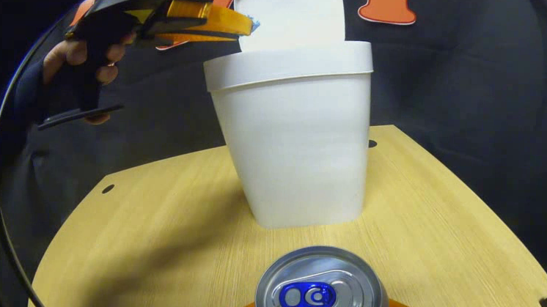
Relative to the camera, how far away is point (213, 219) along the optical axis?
386mm

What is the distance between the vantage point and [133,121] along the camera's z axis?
0.656 meters

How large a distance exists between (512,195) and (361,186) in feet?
2.014

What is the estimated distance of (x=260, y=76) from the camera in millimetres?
229

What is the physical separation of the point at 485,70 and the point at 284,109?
2.006ft

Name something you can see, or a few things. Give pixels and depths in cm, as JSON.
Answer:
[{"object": "pop can", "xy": [319, 302], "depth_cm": 8.6}, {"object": "white bin", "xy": [296, 144], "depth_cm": 26.2}, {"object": "light wooden table", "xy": [457, 224], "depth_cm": 24.8}]

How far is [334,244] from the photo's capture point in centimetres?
27.6

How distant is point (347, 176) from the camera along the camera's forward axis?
278 millimetres

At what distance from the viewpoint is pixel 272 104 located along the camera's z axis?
0.242 m

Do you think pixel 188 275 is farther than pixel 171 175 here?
No

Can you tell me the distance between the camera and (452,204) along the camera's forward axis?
0.946ft

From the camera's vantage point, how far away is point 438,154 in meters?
0.621

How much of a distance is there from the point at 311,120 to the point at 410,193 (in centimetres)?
23.7

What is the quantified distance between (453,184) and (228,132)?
39.1 cm

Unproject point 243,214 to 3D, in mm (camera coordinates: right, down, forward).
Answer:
(-52, 113, 382)

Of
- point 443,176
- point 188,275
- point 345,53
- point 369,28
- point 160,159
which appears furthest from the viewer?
point 160,159

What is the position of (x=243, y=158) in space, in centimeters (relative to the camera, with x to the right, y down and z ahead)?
(-3.8, 0.6, 28.9)

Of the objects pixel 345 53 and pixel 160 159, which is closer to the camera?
pixel 345 53
